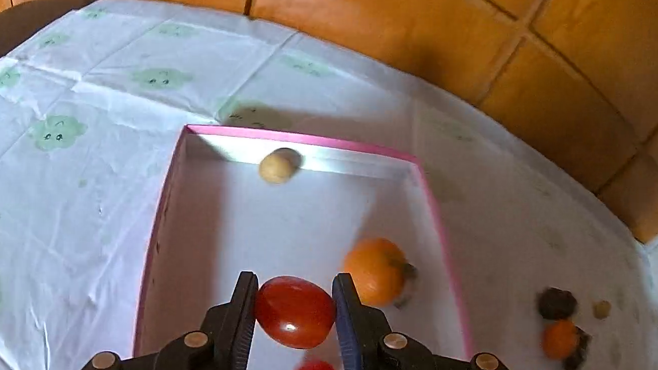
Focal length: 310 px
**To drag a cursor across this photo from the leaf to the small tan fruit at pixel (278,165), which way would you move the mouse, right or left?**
Left.

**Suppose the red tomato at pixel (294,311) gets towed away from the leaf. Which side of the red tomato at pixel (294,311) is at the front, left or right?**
Left.

